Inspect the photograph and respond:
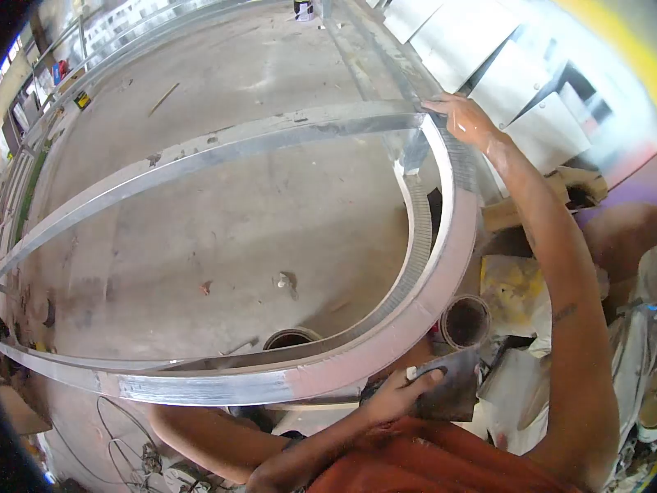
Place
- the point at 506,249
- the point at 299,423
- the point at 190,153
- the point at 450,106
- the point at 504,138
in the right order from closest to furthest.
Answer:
the point at 504,138, the point at 450,106, the point at 190,153, the point at 299,423, the point at 506,249

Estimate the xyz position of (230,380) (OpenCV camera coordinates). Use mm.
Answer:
(-136, 183, 291)

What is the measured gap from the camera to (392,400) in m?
0.29

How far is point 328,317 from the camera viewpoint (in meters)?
0.81

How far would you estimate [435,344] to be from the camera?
651 millimetres

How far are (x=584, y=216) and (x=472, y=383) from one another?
0.87 m

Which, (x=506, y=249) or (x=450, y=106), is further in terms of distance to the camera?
(x=506, y=249)

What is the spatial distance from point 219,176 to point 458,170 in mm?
878

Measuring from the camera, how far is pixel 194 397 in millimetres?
284

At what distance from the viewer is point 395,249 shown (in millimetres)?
887

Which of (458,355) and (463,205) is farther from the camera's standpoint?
(463,205)

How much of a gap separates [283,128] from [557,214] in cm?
45.5

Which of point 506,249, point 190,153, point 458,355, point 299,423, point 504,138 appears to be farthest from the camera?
point 506,249

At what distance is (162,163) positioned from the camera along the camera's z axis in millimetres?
394

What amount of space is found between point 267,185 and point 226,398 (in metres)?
0.78

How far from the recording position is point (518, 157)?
282mm

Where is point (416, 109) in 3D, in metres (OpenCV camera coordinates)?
(0.172, -0.276, 0.430)

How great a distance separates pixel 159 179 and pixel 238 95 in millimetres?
978

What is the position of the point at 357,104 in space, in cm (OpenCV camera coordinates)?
(5.2, -27.7, 43.7)

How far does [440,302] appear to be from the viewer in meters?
0.32

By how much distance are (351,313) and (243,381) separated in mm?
559

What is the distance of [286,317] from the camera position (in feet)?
2.64
